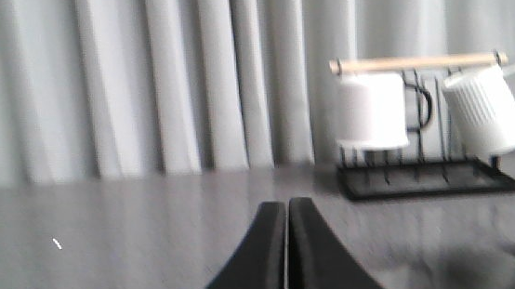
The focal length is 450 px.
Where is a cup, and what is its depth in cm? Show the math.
Pixel: (492, 124)
Edge pixels: (481, 69), (512, 149)
Size in pixels = sqrt((512 - 481)^2 + (149 - 69)^2) = 86 px
Real size: about 10.9 cm
Depth = focal length * real size / size in pixels = 450 * 10.9 / 86 = 57.0 cm
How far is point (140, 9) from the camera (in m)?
0.737
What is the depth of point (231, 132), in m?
0.759
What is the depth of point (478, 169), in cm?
69.9
